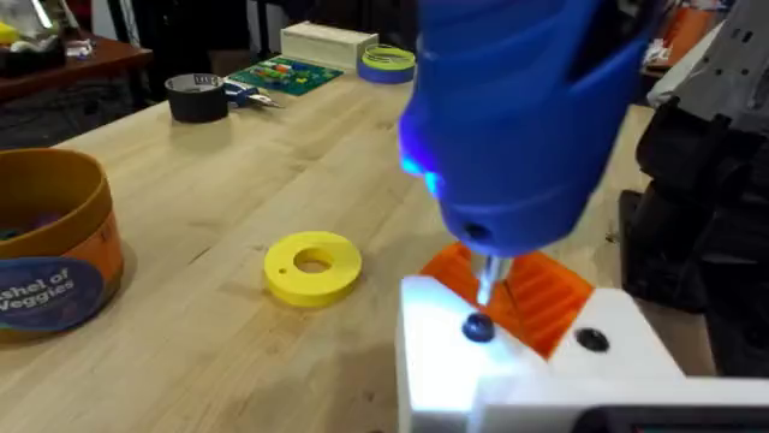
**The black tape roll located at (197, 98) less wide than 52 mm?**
no

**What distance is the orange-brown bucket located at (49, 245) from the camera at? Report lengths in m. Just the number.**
0.29

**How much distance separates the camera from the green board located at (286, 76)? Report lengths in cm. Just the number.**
85

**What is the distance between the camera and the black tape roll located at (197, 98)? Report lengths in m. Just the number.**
0.65

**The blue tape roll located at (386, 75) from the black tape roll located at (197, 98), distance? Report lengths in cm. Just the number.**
37

